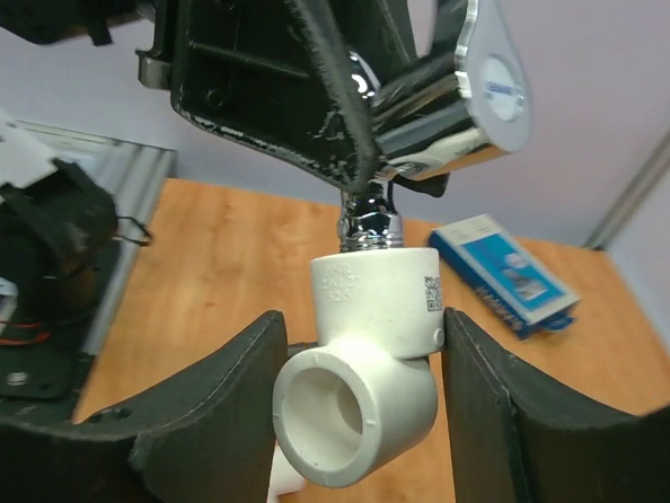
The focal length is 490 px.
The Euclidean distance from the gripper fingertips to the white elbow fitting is 2.7 cm.
